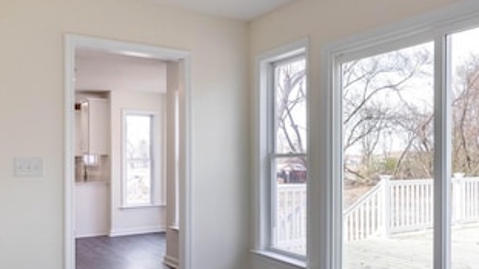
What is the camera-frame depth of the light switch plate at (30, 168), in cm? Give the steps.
Edge pixels: (12, 167), (44, 167)
Actual span across the view ≈ 22.2 cm
Span in pixels = 44 - 12 = 32 px
Focal length ≈ 460 px
Distance from the camera = focal length · actual span / span in pixels = 460 · 22.2 / 32 = 319.1 cm
